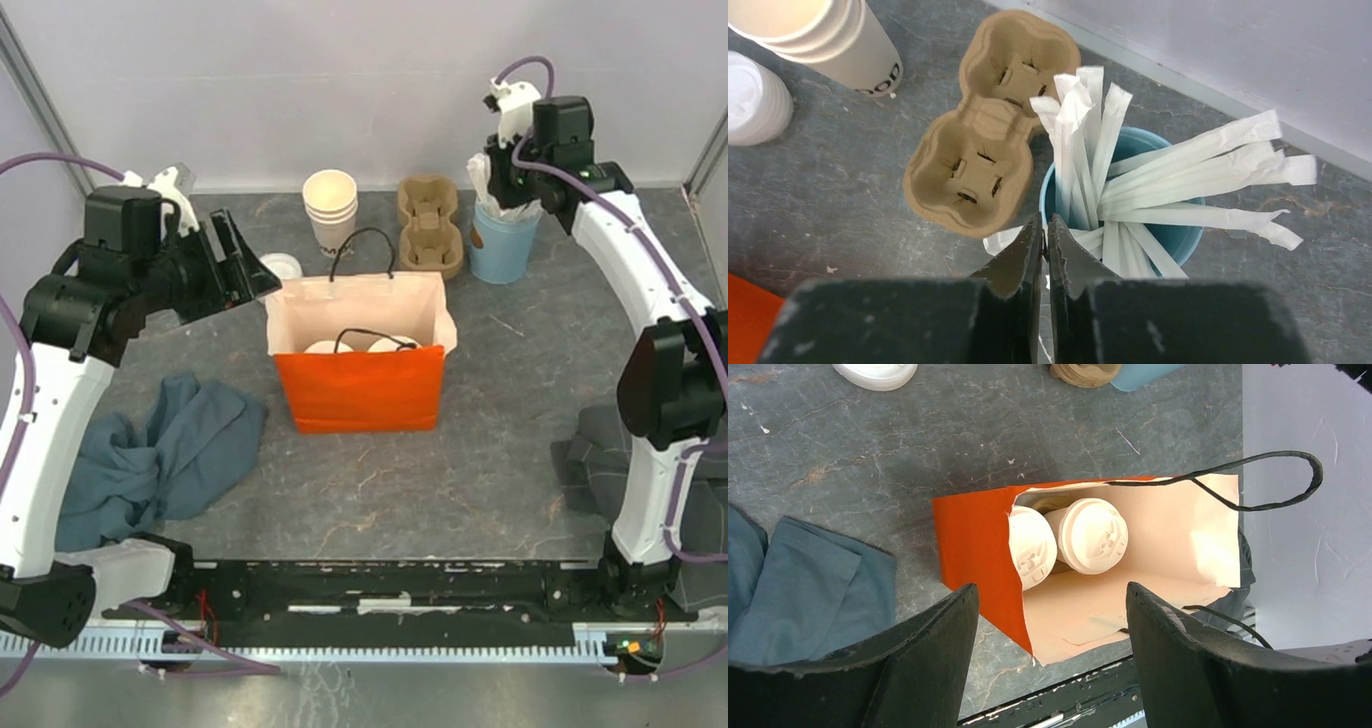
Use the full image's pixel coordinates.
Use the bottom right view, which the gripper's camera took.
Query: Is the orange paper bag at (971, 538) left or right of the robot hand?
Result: left
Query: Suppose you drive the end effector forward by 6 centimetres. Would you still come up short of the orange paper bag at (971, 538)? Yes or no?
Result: yes
